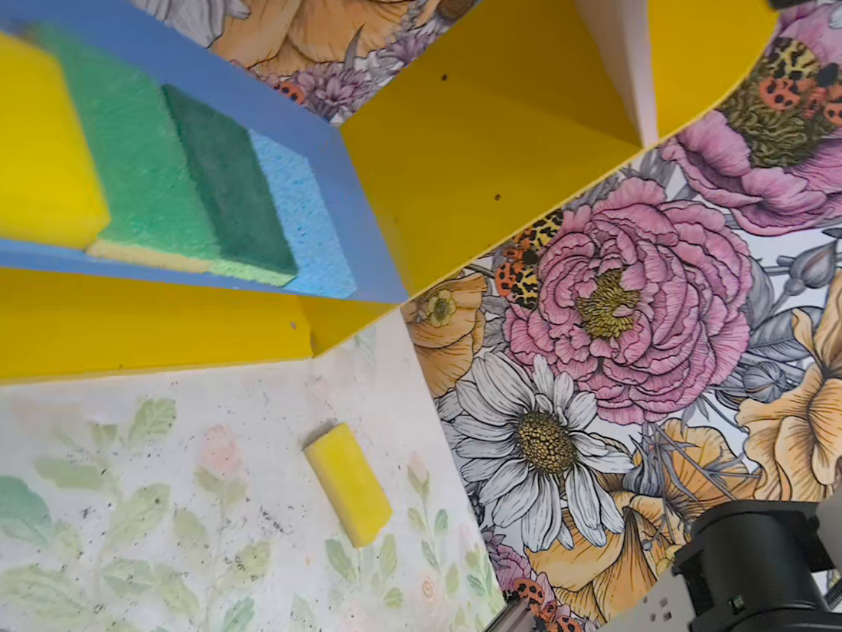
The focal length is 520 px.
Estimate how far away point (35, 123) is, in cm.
22.2
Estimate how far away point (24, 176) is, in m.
0.208
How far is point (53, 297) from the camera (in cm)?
36.8
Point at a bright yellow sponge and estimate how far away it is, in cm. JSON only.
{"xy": [0, 167], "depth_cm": 20.1}
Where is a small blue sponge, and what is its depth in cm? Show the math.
Location: (327, 279)
Opposite edges: (267, 137), (326, 296)
Span in pixels = √((326 − 267)² + (296 − 137)²) = 170 px
Physical span ≈ 12.6 cm
Distance from the camera = focal length × physical span / span in pixels = 520 × 12.6 / 170 = 38.5 cm
